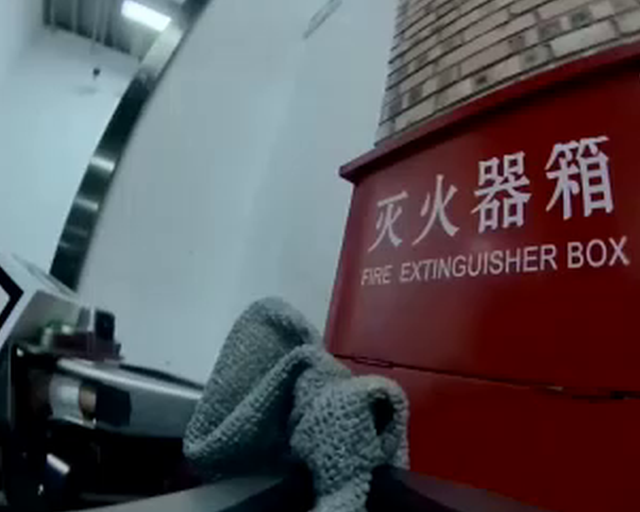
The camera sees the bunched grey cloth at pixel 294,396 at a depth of 9.9 centimetres.
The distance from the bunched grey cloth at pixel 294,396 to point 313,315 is 51.2 centimetres.
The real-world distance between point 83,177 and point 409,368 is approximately 67.4 centimetres.
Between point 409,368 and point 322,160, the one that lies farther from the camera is point 322,160.
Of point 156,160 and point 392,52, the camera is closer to point 156,160.
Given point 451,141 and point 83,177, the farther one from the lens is point 83,177.
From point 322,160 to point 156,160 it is 35.7 centimetres.
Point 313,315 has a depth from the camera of 60.7 centimetres.
